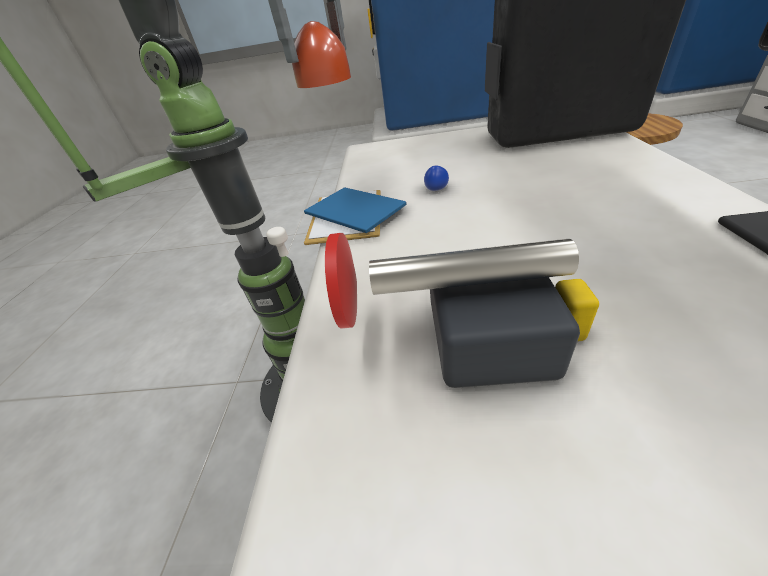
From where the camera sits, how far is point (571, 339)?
1.101 ft

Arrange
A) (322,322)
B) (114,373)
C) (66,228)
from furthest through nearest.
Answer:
(66,228) > (114,373) > (322,322)

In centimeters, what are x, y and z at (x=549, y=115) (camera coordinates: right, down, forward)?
(44.3, -46.2, 89.7)

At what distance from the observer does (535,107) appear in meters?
0.89

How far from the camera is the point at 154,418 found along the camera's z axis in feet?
4.32

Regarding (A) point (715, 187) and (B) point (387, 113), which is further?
(B) point (387, 113)

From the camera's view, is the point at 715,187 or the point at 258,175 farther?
the point at 258,175

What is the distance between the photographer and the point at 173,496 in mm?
1078

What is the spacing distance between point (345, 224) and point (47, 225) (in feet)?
12.70

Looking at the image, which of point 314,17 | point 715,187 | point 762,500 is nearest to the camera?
point 762,500

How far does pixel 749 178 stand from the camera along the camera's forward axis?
6.871 feet

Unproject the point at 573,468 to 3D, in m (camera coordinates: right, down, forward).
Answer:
(0.179, 0.170, 0.317)

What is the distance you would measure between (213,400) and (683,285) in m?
1.48

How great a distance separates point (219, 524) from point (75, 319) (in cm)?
163.0

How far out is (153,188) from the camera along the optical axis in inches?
138.08

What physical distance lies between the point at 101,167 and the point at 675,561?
216.38 inches

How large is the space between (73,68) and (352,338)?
5.46m

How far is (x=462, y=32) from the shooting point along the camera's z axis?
2671 millimetres

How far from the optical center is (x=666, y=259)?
0.52 m

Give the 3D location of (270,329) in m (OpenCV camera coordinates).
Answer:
(-0.345, 0.126, 1.018)

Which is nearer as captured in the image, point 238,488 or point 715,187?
point 715,187

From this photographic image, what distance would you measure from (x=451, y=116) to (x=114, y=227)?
3094 mm

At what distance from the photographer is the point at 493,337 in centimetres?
33.9
